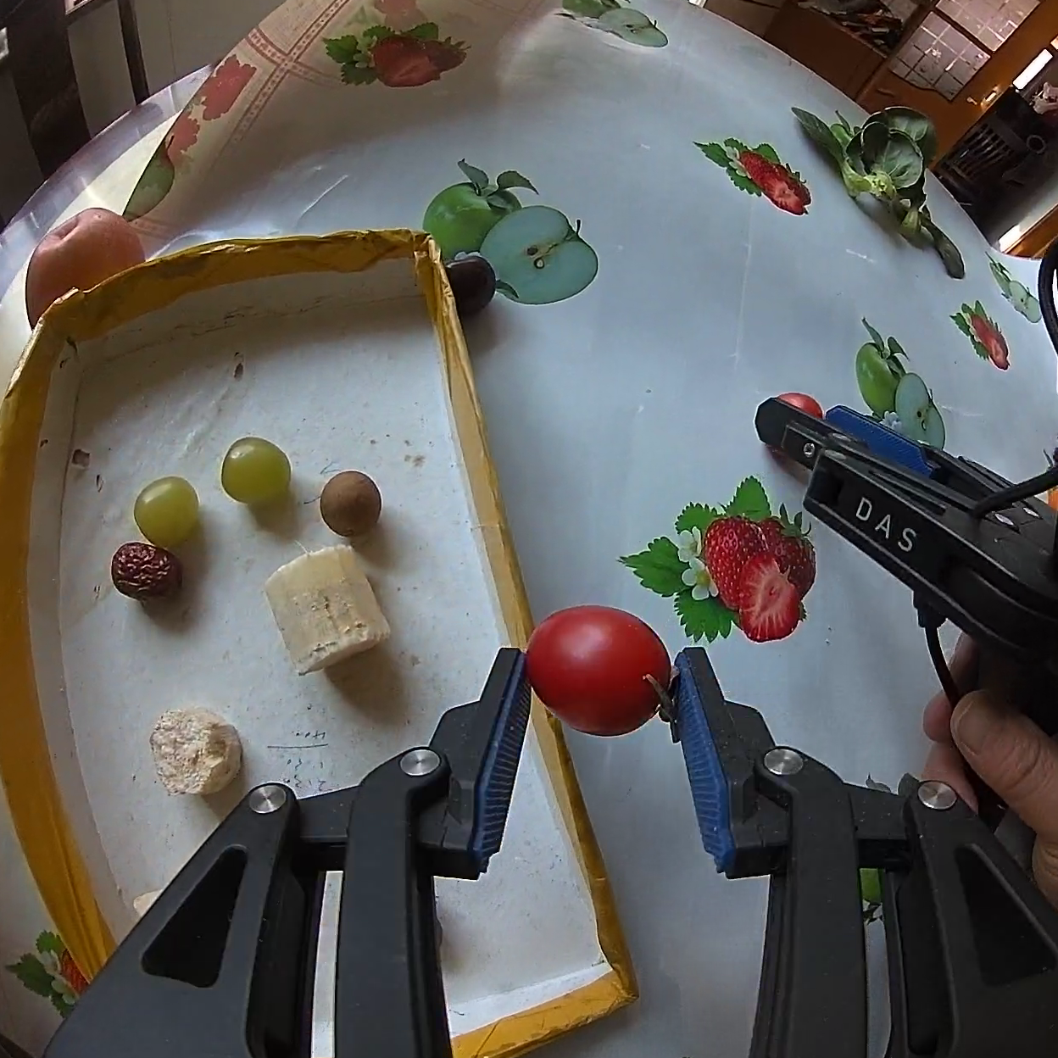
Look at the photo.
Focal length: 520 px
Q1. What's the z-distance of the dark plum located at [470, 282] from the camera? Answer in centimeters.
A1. approximately 19.9 centimeters

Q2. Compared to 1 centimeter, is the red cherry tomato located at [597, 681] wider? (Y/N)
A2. Y

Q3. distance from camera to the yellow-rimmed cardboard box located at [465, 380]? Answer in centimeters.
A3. approximately 16.1 centimeters

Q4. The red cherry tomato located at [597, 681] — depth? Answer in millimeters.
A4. approximately 108 millimeters

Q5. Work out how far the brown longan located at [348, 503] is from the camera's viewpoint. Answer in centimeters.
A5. approximately 15.6 centimeters

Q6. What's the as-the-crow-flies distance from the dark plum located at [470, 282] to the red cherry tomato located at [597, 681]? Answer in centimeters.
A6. approximately 17.2 centimeters

